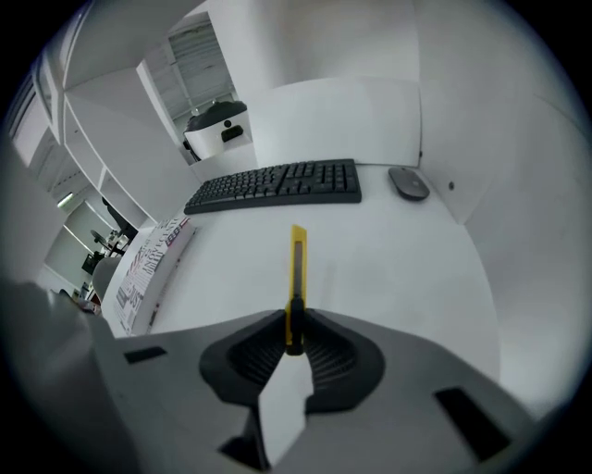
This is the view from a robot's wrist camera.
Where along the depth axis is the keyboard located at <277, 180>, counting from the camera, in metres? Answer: ~0.260 metres
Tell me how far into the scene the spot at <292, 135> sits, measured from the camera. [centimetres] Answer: ~27.6 centimetres
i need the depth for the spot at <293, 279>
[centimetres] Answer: ~11.0 centimetres
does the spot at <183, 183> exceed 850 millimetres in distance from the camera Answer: No
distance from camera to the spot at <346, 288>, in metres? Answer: ~0.138 metres
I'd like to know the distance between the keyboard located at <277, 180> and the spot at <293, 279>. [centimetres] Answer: ~21.1 centimetres
